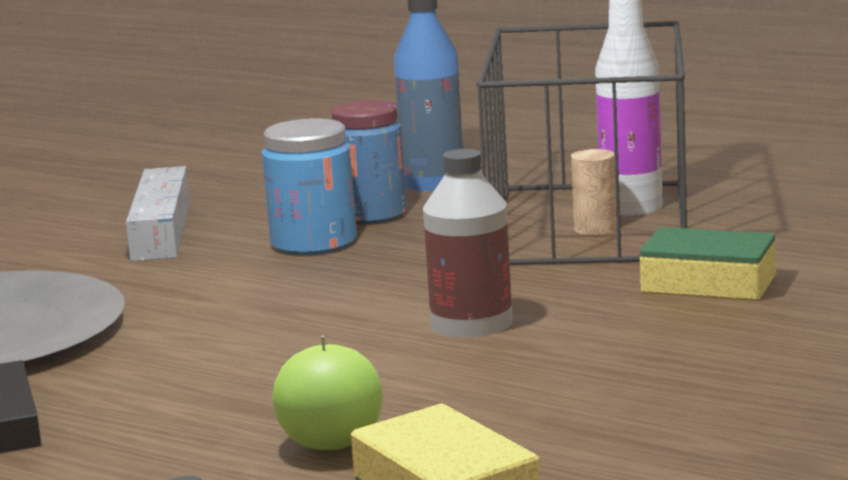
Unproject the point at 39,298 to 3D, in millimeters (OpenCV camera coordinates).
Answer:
(-337, 51, 1623)

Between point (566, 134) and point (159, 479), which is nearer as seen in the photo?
point (159, 479)

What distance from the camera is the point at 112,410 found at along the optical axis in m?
1.382

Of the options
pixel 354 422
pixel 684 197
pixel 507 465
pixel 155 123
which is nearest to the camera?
pixel 507 465

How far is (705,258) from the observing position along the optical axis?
1526 millimetres

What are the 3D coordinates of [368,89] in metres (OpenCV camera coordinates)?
(-0.071, -0.192, 2.359)

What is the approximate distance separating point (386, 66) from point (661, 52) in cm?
36.7

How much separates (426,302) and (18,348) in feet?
1.116

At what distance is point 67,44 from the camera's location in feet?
9.106

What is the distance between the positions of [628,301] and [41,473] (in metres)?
0.518

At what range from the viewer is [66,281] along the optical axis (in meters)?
1.643

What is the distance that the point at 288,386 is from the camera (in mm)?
1261

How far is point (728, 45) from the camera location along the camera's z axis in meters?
2.476

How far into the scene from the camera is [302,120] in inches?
68.58

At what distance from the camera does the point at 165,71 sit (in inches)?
100.13

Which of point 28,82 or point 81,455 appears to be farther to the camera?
point 28,82

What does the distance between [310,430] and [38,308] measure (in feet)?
1.439
